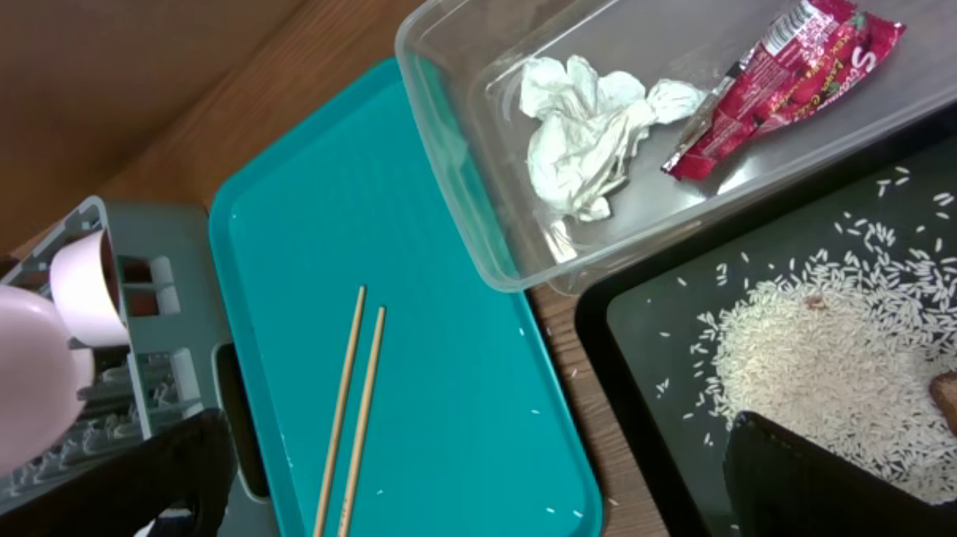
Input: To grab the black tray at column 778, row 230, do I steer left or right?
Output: right
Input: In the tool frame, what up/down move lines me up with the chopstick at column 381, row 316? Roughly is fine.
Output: down: 16 centimeters
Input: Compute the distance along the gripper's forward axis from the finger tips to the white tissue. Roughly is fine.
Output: approximately 28 centimeters
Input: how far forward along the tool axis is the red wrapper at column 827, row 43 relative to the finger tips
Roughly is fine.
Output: approximately 24 centimeters
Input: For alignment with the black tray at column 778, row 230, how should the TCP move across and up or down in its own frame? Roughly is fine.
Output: right: 18 centimeters; down: 4 centimeters
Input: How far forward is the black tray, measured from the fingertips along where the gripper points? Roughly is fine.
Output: approximately 21 centimeters
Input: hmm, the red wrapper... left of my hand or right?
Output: right
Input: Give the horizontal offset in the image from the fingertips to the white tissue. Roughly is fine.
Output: right: 8 centimeters
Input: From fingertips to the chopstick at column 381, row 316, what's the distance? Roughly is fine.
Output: approximately 35 centimeters
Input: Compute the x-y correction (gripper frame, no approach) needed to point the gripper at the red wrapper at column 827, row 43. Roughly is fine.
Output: right: 19 centimeters; up: 6 centimeters
